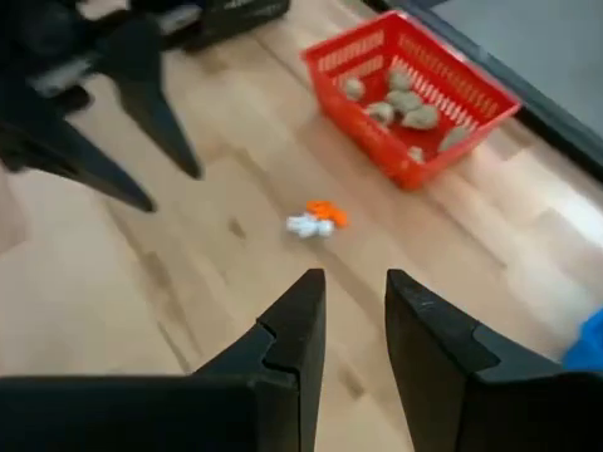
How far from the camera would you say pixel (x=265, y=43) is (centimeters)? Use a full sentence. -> Measured from the camera, pixel (x=265, y=43) is 43.9 cm away.
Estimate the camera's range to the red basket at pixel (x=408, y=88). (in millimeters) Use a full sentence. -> From the viewpoint of this photo, the red basket at pixel (x=408, y=88) is 381 mm away.
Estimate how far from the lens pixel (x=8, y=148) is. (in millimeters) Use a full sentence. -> The z-distance from the camera to pixel (x=8, y=148) is 195 mm.
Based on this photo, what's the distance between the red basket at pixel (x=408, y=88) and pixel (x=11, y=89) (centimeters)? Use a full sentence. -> The red basket at pixel (x=408, y=88) and pixel (x=11, y=89) sit about 31.0 cm from each other.
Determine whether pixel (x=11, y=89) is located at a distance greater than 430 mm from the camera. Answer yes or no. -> No
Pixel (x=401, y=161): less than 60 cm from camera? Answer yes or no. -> Yes
